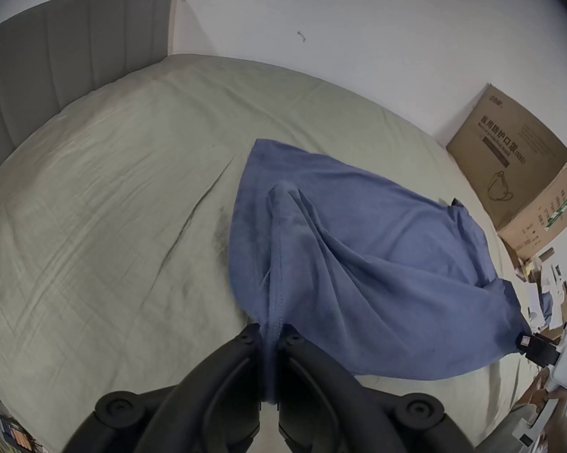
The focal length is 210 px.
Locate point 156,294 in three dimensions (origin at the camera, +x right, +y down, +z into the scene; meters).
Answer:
(-0.108, 0.058, 0.149)

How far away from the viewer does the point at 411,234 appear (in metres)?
0.277

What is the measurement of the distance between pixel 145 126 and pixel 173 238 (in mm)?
243

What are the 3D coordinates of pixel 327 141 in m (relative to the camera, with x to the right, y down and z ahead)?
(0.086, -0.163, 0.375)

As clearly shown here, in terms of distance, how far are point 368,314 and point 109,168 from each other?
0.361 metres

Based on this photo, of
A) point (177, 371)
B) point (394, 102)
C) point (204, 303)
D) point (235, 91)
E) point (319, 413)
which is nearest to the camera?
point (319, 413)

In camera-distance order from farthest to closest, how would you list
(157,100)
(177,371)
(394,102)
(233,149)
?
(394,102)
(157,100)
(233,149)
(177,371)

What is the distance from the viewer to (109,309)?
0.415 feet

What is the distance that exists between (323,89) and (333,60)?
26.1cm

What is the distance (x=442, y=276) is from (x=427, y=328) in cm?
8.7

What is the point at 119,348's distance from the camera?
11.2 centimetres

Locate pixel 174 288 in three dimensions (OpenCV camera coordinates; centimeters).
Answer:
(-9.4, 5.3, 15.8)

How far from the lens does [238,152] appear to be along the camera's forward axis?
0.926 ft

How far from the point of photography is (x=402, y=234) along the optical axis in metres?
0.269

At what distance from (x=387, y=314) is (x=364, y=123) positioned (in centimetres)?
52.4

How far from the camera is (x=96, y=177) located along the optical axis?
194 millimetres

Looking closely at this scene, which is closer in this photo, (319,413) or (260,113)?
(319,413)

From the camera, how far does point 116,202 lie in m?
0.185

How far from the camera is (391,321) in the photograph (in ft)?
0.611

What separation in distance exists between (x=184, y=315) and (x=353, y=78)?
1048 millimetres

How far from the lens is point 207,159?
0.259 metres

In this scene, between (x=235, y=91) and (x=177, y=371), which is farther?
(x=235, y=91)
